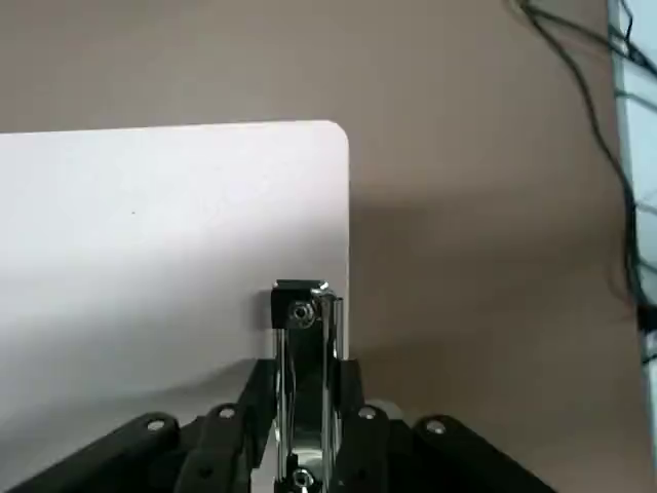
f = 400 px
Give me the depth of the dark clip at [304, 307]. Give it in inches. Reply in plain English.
It's 5.9 inches away.
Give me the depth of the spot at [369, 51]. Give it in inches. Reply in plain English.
It's 17.3 inches away.
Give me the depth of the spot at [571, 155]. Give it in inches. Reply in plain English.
It's 17.7 inches away.
